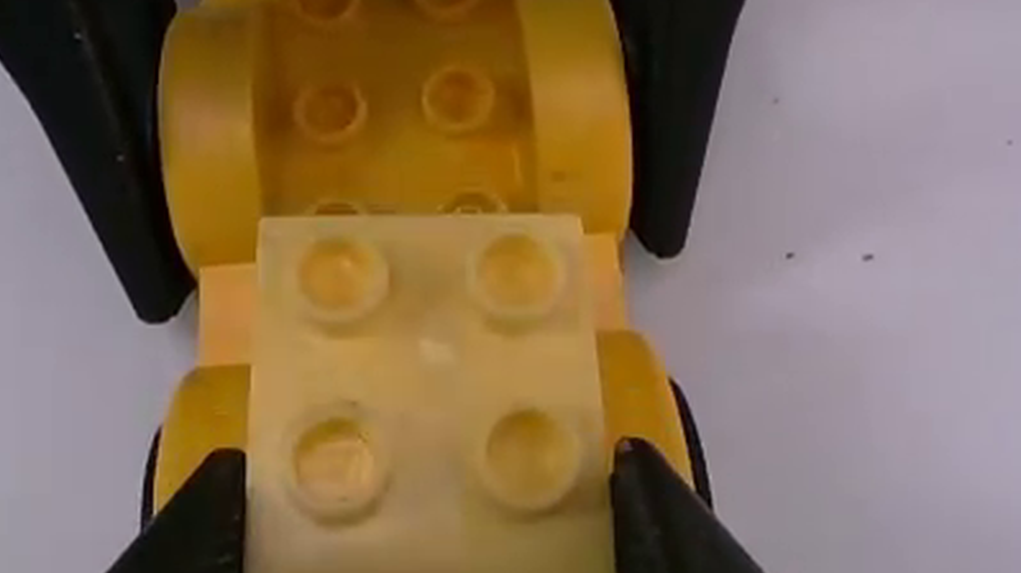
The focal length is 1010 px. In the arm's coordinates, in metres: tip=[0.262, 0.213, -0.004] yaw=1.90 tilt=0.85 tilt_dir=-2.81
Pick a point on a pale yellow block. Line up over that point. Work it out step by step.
Pale yellow block: at (433, 369)
Going straight down, the gripper lands at: (430, 504)
Offset right in the picture ≈ 0.000 m
Offset up in the picture ≈ 0.012 m
Picture right, in the arm's axes = (cos(yaw), sin(yaw)) = (cos(1.90), sin(1.90)) = (-0.323, 0.946)
Picture up, in the arm's axes = (-sin(yaw), cos(yaw)) = (-0.946, -0.323)
Move = offset right × picture right + offset up × picture up = 0.000 × (-0.323, 0.946) + 0.012 × (-0.946, -0.323) = (-0.011, -0.004) m
Goal = tip + move = (0.262, 0.213) + (-0.011, -0.004) = (0.251, 0.209) m
Length of the move = √((-0.011)² + (-0.004)²) = 0.012 m
Lined up to begin with (within 0.02 m)? 0.012 < 0.02, so yes
